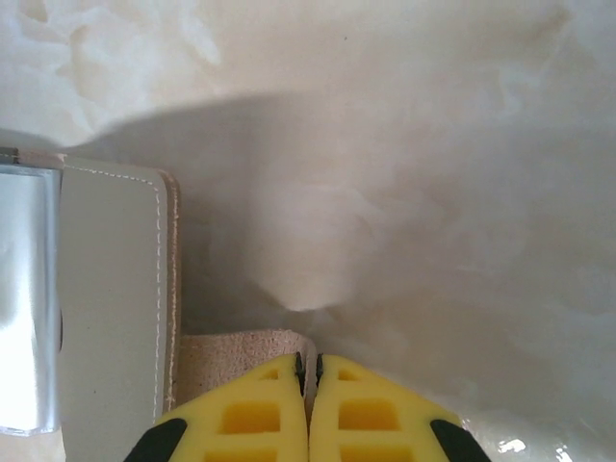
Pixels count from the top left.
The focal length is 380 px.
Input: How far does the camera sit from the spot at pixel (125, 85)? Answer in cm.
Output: 11.9 centimeters
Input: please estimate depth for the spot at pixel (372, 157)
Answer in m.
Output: 0.097 meters
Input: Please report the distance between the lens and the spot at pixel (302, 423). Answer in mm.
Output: 62 millimeters
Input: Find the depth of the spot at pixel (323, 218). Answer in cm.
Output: 10.3 centimeters
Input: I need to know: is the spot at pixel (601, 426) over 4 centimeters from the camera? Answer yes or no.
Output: yes
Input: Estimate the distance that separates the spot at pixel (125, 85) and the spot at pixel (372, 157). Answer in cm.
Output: 8.2 centimeters
